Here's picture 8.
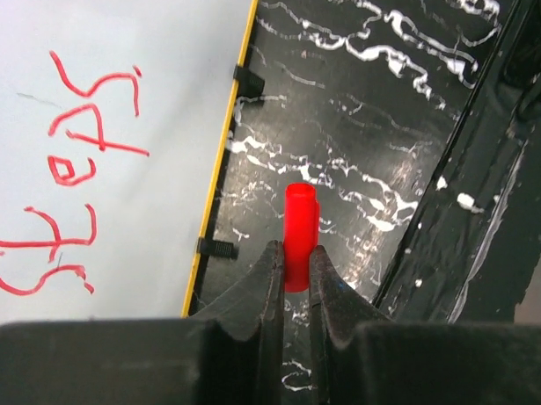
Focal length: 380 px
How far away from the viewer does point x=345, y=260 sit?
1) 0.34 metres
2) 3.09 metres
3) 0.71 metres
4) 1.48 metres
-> 1)
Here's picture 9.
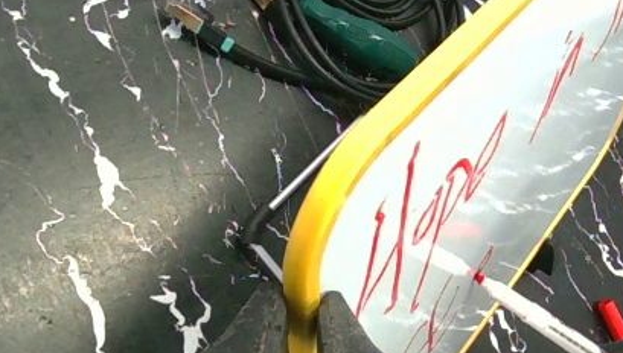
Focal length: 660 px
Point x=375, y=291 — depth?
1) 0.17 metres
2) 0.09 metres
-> 1)
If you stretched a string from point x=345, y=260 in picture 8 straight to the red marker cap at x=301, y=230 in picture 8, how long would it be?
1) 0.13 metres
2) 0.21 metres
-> 2)
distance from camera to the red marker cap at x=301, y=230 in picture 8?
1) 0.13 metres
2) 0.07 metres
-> 1)
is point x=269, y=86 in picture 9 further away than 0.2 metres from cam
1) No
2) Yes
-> 2)
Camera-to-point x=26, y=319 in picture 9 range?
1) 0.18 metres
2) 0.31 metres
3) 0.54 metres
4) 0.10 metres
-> 2)
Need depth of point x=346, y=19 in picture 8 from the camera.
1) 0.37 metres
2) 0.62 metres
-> 1)
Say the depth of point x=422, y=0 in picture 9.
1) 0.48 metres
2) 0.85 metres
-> 1)
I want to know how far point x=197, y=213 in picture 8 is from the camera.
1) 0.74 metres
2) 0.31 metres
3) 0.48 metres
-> 2)
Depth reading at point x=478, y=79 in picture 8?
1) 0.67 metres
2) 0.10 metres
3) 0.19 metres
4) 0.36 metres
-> 4)
